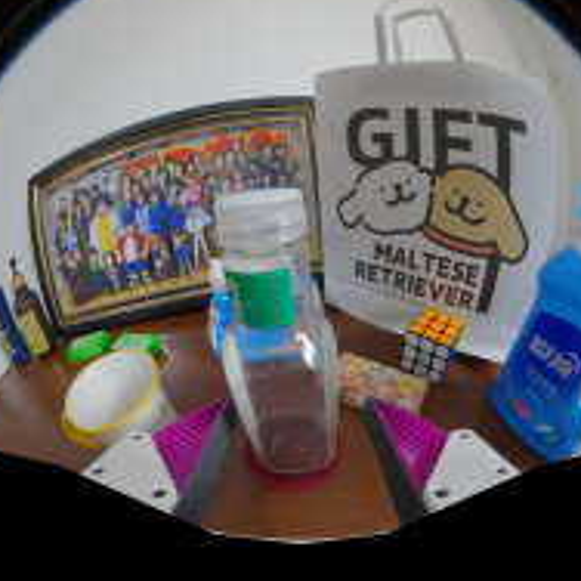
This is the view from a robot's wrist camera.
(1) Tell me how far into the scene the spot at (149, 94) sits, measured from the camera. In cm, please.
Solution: 33.9 cm, roughly.
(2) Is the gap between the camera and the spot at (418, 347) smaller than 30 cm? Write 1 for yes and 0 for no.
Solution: 1
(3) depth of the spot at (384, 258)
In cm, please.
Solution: Around 31.2 cm.
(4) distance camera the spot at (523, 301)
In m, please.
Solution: Approximately 0.202 m.
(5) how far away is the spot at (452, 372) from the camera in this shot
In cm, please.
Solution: The spot at (452, 372) sits about 26.2 cm away.
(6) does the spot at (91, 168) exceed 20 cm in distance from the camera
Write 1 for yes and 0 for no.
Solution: 1
